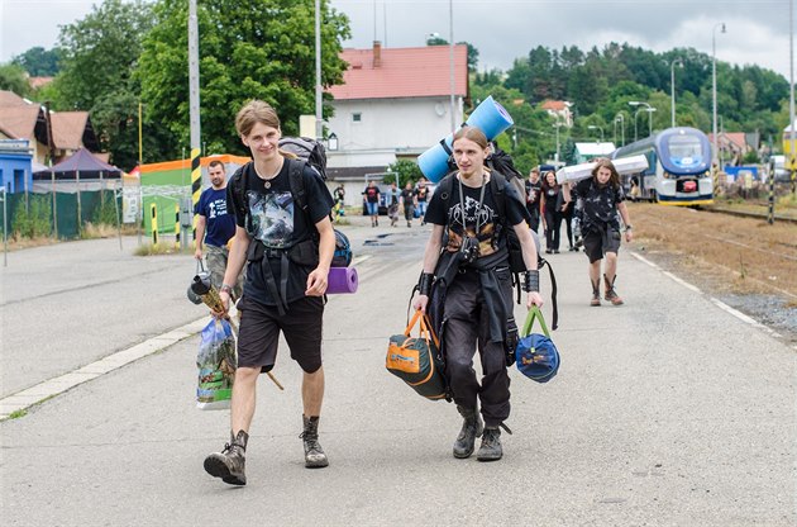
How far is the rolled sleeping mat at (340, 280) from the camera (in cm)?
630.1
